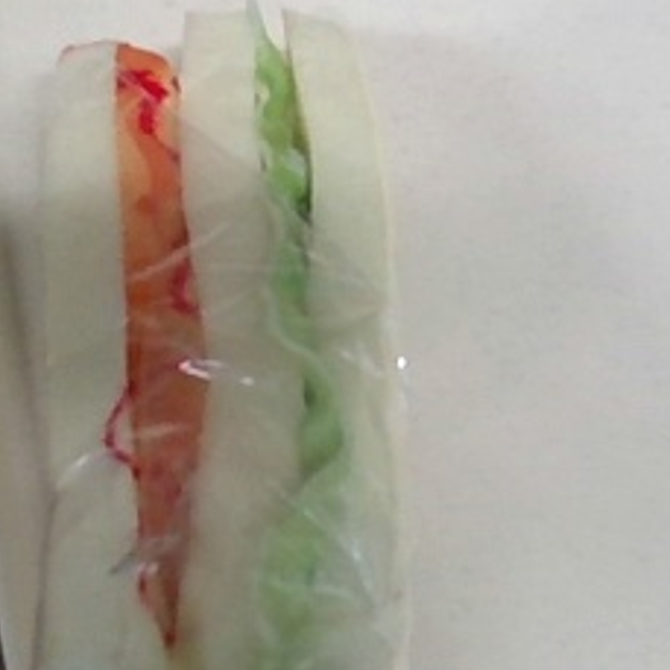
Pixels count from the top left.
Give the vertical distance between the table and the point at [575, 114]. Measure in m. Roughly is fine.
approximately 0.00 metres
